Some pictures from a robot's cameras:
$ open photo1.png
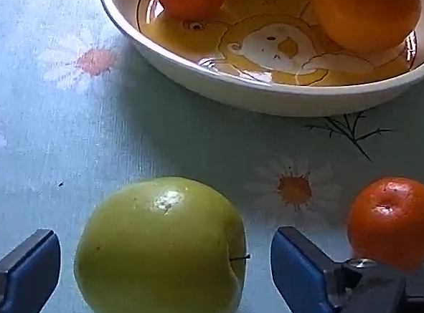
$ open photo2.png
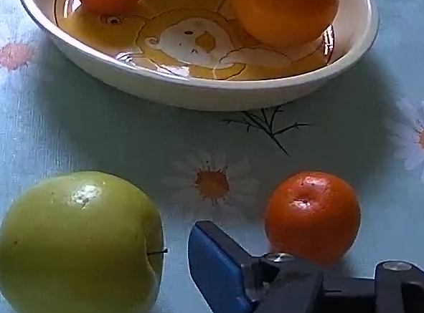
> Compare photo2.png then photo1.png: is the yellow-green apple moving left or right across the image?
right
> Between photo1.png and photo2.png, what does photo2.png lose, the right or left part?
left
